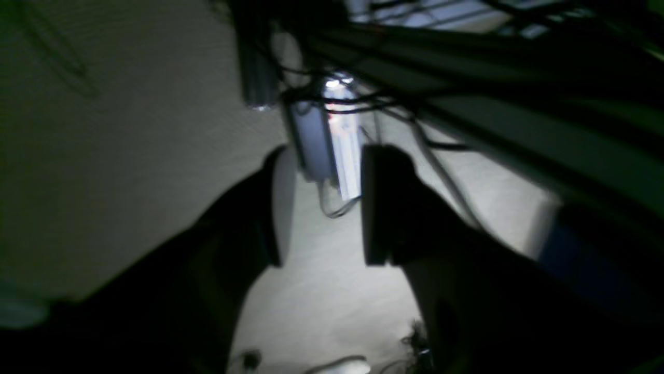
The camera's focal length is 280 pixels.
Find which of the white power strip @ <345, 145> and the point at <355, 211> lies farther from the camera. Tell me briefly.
The farther one is the point at <355, 211>.

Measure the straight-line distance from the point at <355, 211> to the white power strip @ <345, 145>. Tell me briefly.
That's roughly 260 millimetres.

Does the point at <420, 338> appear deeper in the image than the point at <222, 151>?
yep

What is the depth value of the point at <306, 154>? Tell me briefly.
Around 657 millimetres.

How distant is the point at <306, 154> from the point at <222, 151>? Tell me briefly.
Estimated: 202 millimetres.

